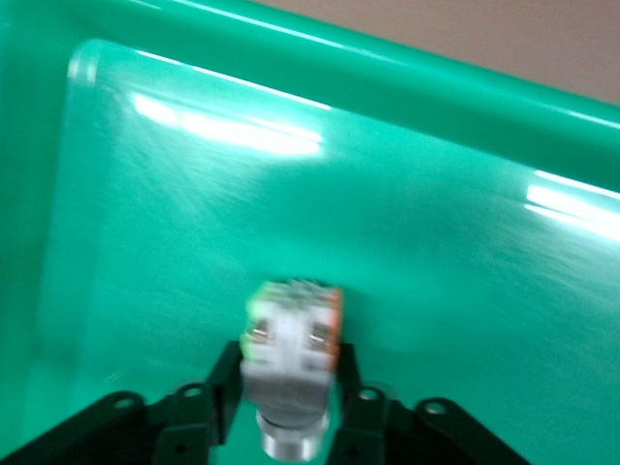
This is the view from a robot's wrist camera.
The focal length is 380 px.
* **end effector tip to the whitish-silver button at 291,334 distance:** 0.047 meters
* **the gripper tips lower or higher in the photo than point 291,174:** lower
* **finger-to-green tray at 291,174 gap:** 0.088 meters
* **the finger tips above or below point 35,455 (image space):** above
